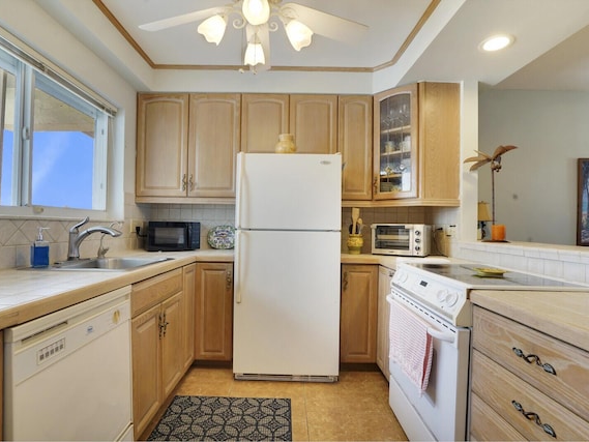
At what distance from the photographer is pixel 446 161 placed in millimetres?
2187

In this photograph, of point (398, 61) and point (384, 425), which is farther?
point (398, 61)

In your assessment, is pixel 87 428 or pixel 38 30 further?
pixel 38 30

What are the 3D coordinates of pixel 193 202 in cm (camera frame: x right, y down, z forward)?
(-89, -16, 249)

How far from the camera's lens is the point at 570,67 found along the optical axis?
2326 mm

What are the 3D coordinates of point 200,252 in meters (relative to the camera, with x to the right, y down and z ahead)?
(-0.78, 0.26, 2.36)

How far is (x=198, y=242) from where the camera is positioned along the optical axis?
8.21 feet

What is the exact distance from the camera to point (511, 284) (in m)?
1.14

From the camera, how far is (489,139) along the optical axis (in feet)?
8.76

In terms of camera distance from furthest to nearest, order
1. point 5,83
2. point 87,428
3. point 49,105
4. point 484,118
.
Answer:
point 484,118
point 49,105
point 5,83
point 87,428

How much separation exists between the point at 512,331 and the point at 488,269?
618 millimetres

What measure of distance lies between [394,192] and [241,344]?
1647 mm

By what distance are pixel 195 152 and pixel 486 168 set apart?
8.43 feet

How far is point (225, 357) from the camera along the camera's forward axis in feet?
7.00

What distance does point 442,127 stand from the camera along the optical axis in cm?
219

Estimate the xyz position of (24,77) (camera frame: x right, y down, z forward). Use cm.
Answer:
(-144, -77, 151)

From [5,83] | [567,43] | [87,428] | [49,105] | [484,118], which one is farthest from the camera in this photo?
[484,118]

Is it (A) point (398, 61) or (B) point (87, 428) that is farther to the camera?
(A) point (398, 61)

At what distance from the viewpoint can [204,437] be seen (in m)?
1.49

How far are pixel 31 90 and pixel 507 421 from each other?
251 centimetres

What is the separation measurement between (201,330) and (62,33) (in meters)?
2.05

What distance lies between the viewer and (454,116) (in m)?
2.20

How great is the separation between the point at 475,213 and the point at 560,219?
4.04ft
